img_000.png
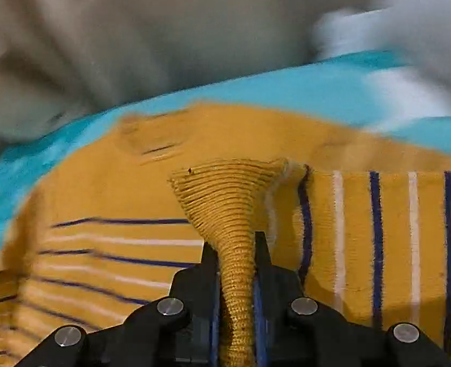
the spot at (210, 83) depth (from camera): 43.4cm.
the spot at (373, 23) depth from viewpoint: 29.6cm.
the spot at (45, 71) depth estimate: 46.8cm.
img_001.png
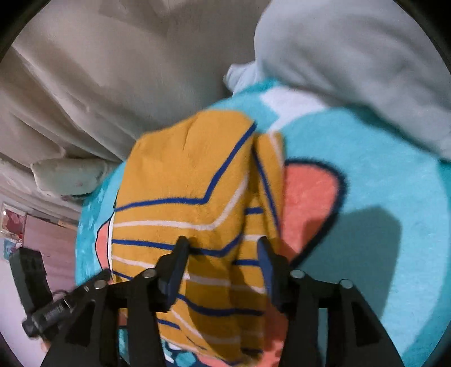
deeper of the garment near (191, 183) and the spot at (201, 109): The spot at (201, 109).
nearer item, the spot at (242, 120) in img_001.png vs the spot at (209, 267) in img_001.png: The spot at (209, 267) in img_001.png.
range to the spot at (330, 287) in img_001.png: 6.2cm.
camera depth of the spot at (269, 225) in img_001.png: 12.3cm.
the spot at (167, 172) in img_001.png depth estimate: 16.2cm.
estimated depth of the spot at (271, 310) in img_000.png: 8.1cm.
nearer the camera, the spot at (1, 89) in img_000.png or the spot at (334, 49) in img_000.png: The spot at (334, 49) in img_000.png.
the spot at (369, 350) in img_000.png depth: 6.5cm.
